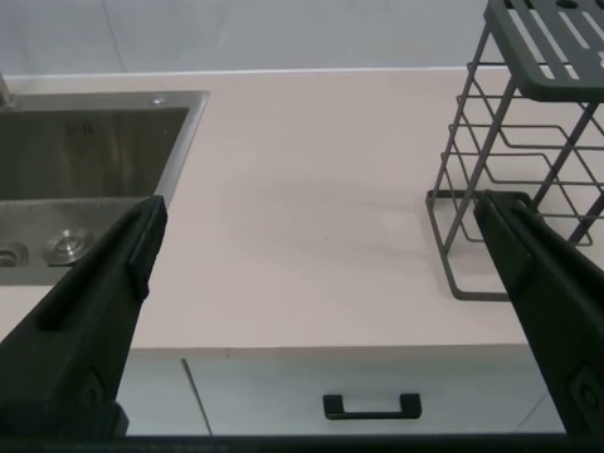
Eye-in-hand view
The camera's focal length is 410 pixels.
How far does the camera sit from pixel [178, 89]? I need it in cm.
approximately 68.7 cm

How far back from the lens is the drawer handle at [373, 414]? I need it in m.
approximately 0.407 m

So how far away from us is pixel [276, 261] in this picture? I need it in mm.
approximately 393 mm

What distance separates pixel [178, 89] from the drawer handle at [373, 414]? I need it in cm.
approximately 57.3 cm

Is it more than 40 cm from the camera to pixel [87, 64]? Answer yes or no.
yes

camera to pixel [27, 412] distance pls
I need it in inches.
approximately 2.5 in

